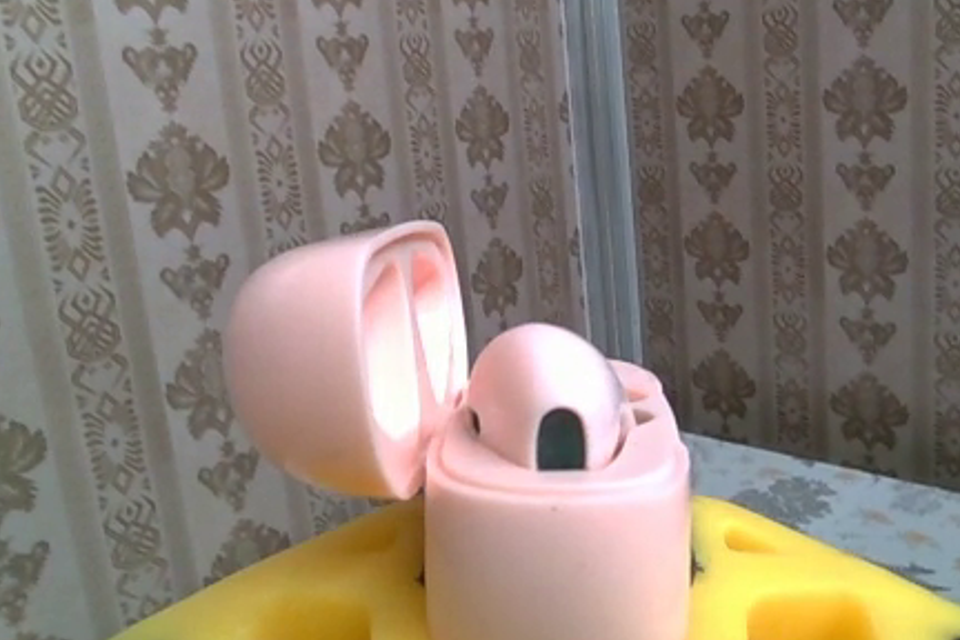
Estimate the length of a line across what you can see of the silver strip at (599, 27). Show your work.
Actual span: about 5.3 cm
Opposite edges: (566, 30), (621, 26)
Span in the image = sqrt((621 - 566)^2 + (30 - 26)^2) = 55 px
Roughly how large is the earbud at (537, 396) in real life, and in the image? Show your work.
Actual span: about 1.3 cm
Opposite edges: (465, 396), (623, 396)
Span in the image = 623 - 465 = 158 px
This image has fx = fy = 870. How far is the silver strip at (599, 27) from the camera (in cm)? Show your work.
Depth = focal length * actual span / span in the image = 870 * 5.3 / 55 = 83.8 cm
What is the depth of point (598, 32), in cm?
82.8
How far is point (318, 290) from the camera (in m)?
0.07
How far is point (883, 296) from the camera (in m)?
0.73
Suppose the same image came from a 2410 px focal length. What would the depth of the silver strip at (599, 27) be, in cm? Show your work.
Depth = focal length * actual span / span in the image = 2410 * 5.3 / 55 = 232.2 cm
